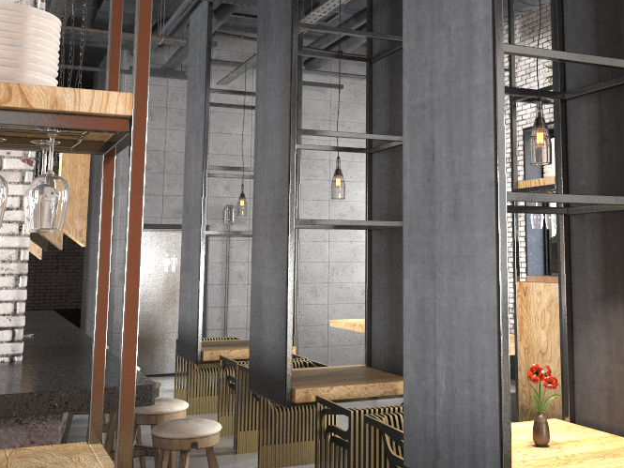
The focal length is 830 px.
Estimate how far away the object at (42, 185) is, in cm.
245.2
